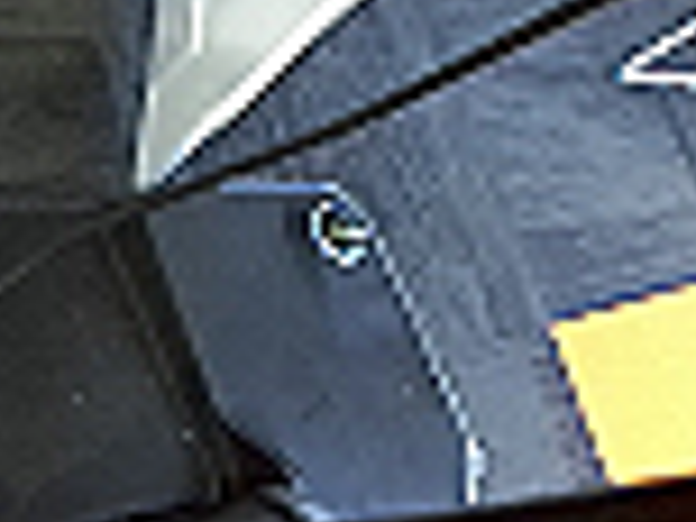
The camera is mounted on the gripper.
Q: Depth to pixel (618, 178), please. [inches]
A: around 64.8 inches
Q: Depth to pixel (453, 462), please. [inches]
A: around 27.2 inches
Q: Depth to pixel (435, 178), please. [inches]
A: around 52.2 inches
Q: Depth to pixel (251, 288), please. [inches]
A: around 25.4 inches
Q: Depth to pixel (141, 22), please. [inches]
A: around 41.8 inches
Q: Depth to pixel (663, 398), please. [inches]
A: around 57.7 inches
